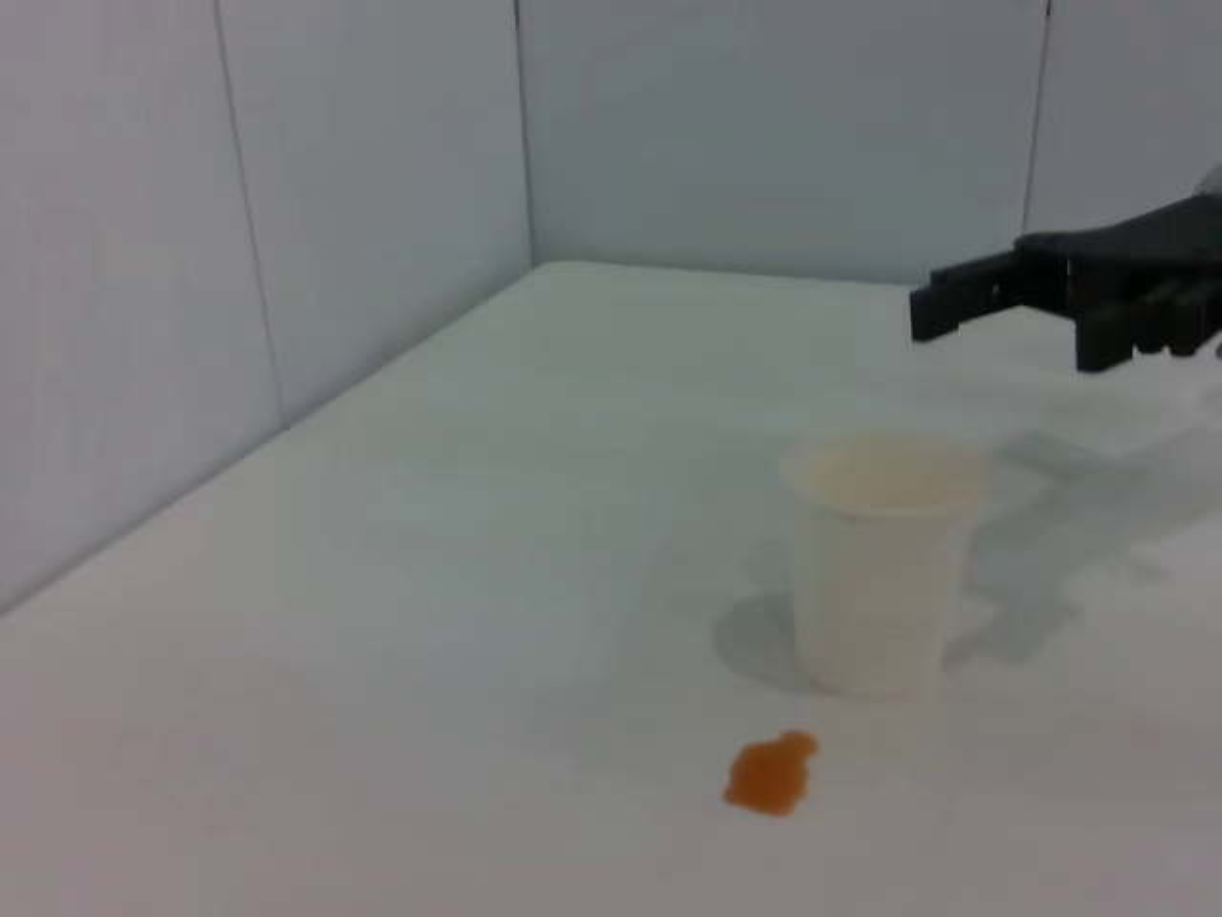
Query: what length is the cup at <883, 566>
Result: 3.9 in.
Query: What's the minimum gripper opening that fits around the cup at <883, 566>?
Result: 2.3 in.
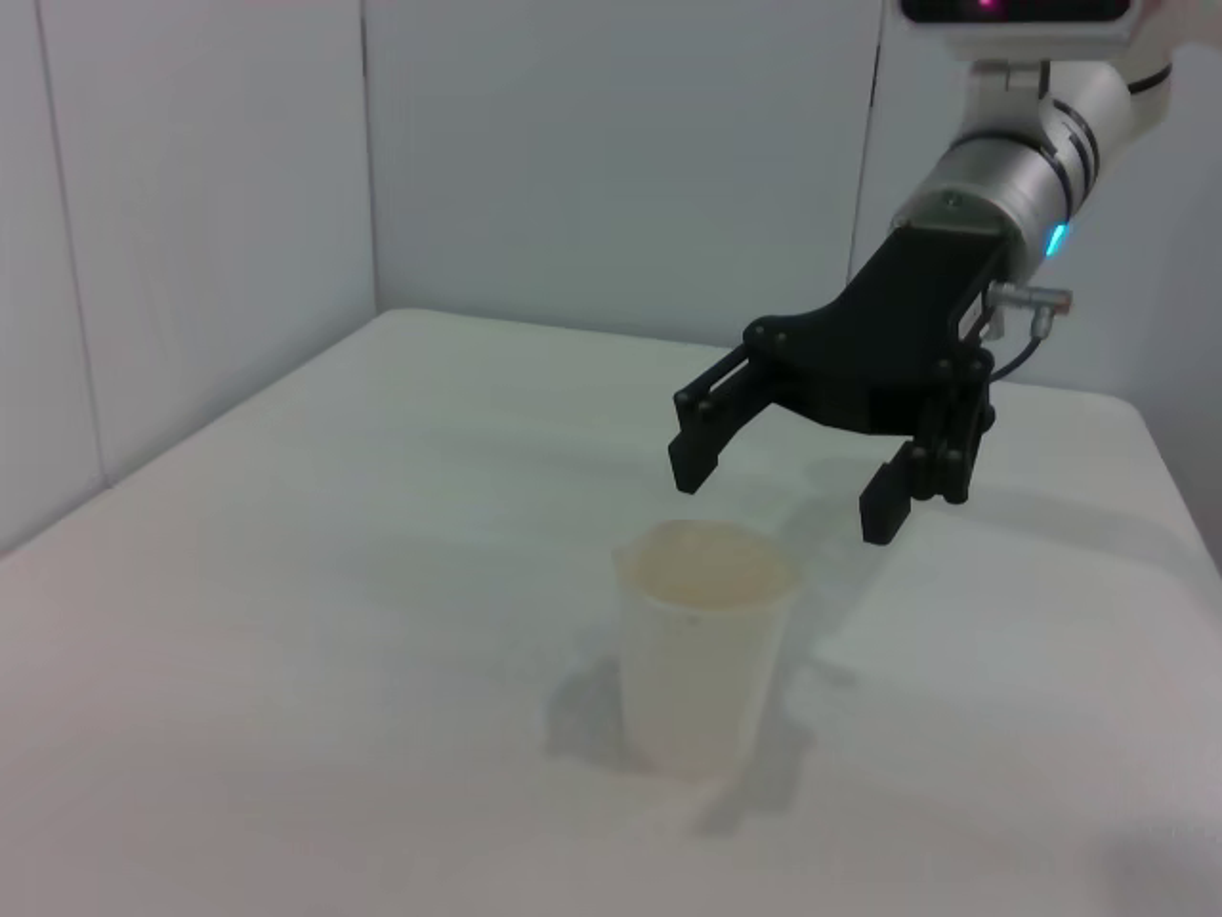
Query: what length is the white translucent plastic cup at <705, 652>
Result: 3.9 in.
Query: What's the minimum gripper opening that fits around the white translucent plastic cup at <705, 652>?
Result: 2.4 in.
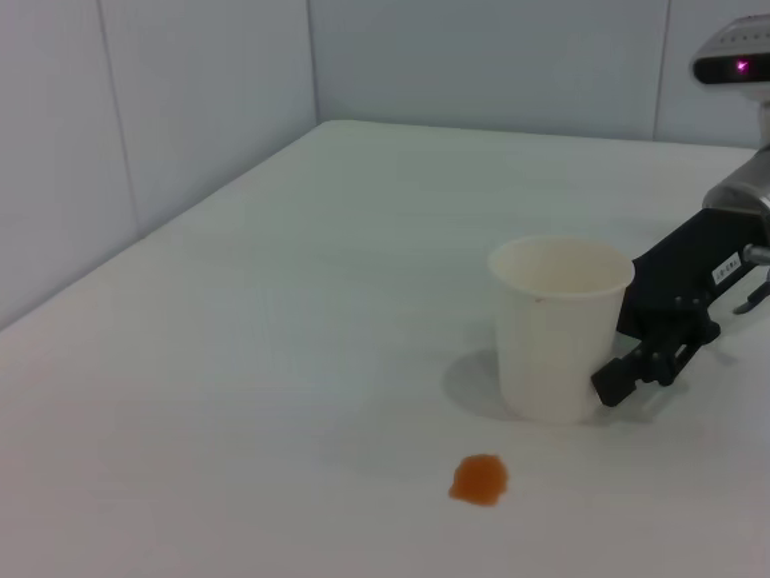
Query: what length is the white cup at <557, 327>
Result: 3.9 in.
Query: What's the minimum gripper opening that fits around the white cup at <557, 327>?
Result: 2.3 in.
